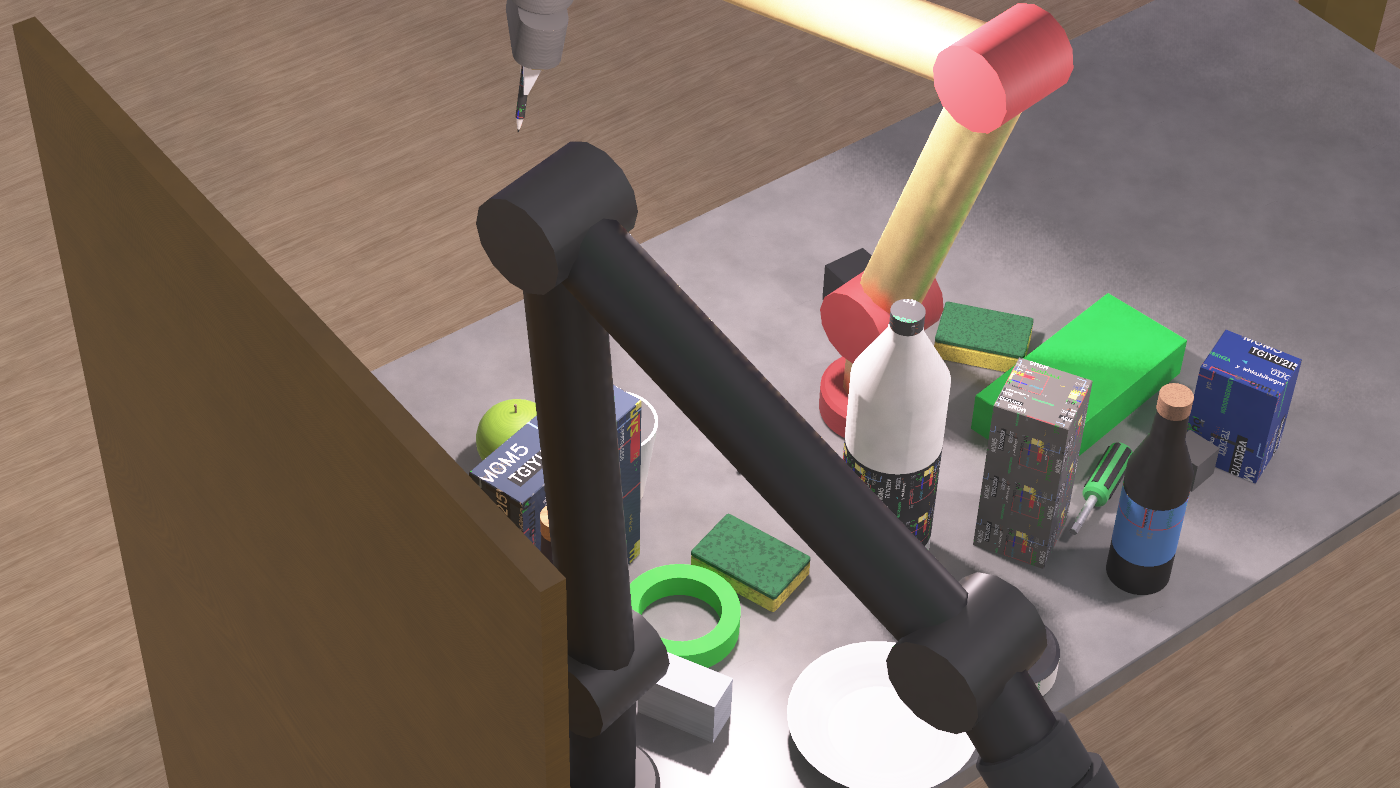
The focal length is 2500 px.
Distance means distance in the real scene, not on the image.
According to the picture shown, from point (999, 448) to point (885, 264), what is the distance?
201 mm

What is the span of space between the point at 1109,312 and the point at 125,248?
3.343ft

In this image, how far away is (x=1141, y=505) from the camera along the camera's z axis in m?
2.250

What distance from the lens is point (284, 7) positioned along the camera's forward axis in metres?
4.539

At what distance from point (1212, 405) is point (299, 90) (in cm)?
236.0

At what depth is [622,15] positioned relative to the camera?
4546mm

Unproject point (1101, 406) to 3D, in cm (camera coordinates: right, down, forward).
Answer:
(39.1, 1.2, 243.8)

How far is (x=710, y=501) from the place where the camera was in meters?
2.400

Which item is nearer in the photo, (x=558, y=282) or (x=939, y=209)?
(x=558, y=282)

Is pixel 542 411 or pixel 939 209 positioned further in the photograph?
pixel 939 209

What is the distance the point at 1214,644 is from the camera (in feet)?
11.522

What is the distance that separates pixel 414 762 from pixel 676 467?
21.70 inches

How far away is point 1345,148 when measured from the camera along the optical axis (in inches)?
110.71

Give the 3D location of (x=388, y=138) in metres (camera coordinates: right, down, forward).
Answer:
(-0.532, -0.437, 4.276)

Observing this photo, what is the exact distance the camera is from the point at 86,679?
3419 mm

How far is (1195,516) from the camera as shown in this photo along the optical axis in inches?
94.52

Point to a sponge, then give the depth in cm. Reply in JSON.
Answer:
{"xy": [752, 561], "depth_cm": 231.3}

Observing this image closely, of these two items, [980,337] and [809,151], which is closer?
[980,337]
